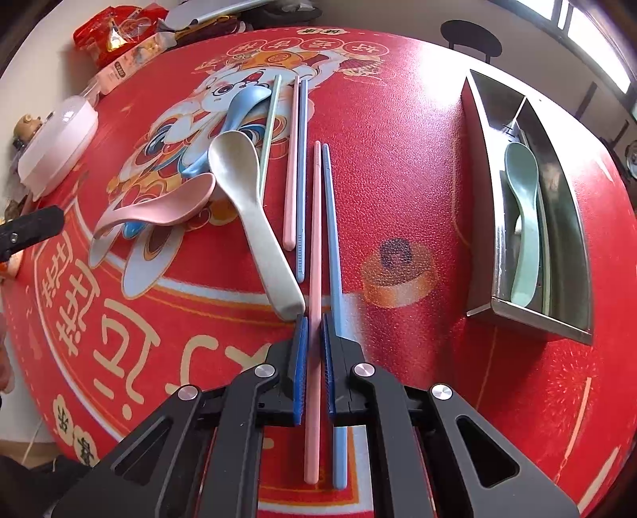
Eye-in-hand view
1. So how far away from us is point (269,80) in this picture? Report lengths in centimetres. Reply in plain English.
From the lens, point (269,80) is about 23.2 cm away.
2. What is the distance between the camera and point (204,414)? Report lengths in centimetres. Reply in plain English.
The depth of point (204,414) is 6.2 cm.
3. Which is at a greater distance from the camera, point (356,377) or point (182,312)? Reply in plain English.
Comparing how far point (356,377) and point (182,312) are from the camera, the farther is point (182,312).
4. Check whether point (280,85) lies at a greater depth than point (342,475).
Yes.
5. Measure the straight-line distance from point (182,312) to point (269,80). Report lengths in centimetres. Reply in plain English.
The distance of point (182,312) from point (269,80) is about 27.1 cm.
6. Can you tell how far point (267,329) is from the camera? Report lengths in centimetres. Reply in plain English.
Point (267,329) sits 13.0 cm from the camera.
